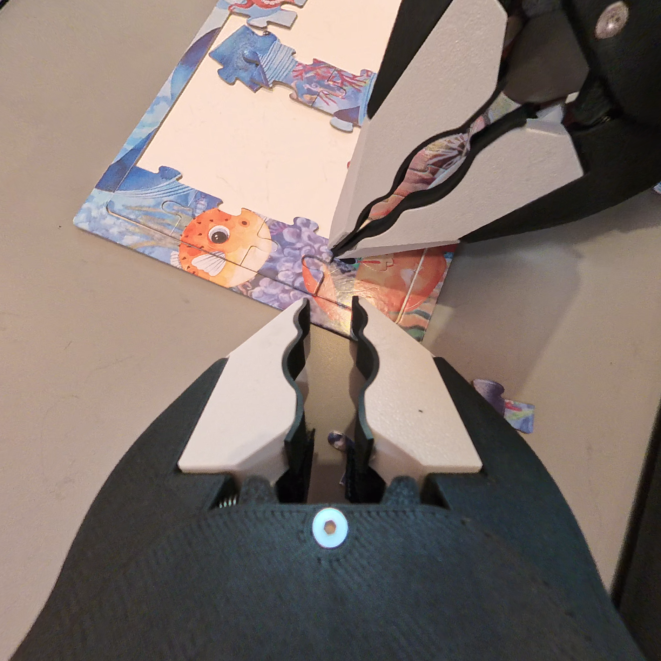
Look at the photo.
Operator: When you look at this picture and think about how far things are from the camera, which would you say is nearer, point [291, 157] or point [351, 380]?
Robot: point [351, 380]
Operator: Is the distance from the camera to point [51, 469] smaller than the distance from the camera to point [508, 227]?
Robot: no
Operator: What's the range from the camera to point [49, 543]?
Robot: 13.6 cm
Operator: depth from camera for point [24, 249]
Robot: 17.0 cm
